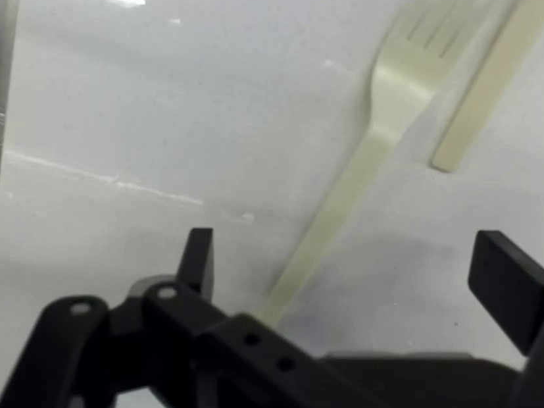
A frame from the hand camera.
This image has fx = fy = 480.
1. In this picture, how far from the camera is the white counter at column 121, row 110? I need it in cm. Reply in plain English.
The distance between the lens and the white counter at column 121, row 110 is 16.3 centimetres.
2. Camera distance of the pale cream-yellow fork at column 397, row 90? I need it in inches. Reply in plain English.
The range from the camera to the pale cream-yellow fork at column 397, row 90 is 6.5 inches.
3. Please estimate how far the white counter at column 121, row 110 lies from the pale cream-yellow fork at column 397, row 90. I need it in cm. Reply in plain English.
The estimated distance from the pale cream-yellow fork at column 397, row 90 to the white counter at column 121, row 110 is 9.4 centimetres.
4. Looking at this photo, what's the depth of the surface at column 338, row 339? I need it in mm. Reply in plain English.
In camera coordinates, the surface at column 338, row 339 has a depth of 201 millimetres.
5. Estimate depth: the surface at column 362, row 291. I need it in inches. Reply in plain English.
From the lens, the surface at column 362, row 291 is about 7.6 inches away.
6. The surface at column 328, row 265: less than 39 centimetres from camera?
yes
